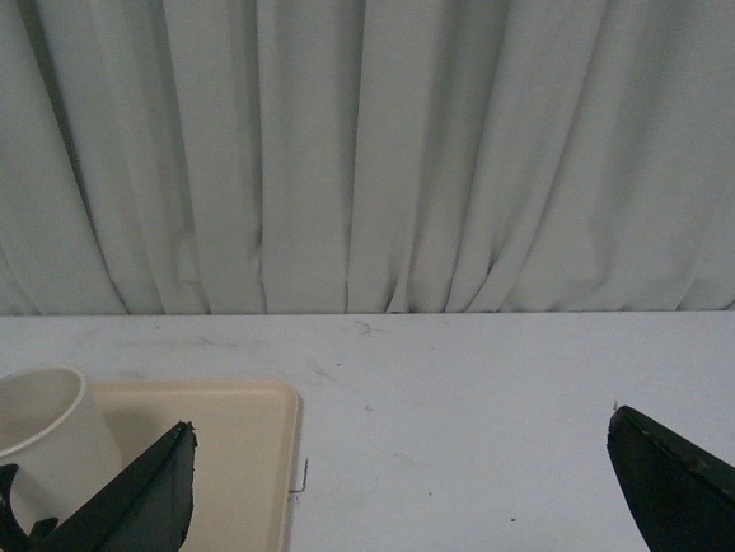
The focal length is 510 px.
Prompt: Quick check: fingertips to the handle located at column 1, row 524, along the approach axis, how far? Roughly is fine. Reply in plain English.
Response: That'd be 10 centimetres.

Prompt: Quick check: fingertips to the mug, along the approach axis, how far? Roughly is fine. Reply in plain English.
Response: That'd be 15 centimetres.

Prompt: In the picture from the camera on the wrist, what's the up/down difference between the handle located at column 1, row 524 and the gripper's direction line? Roughly is fine. Reply in plain English.
Response: Around 17 centimetres down, I think.

Prompt: quick check: the handle located at column 1, row 524 left or right of the tool tip
Reply in plain English.
Response: For the handle located at column 1, row 524, it's left.

Prompt: Work out how far left or right the mug is from the claw. Roughly is fine. Reply in plain English.
Response: Close to 19 centimetres to the left.

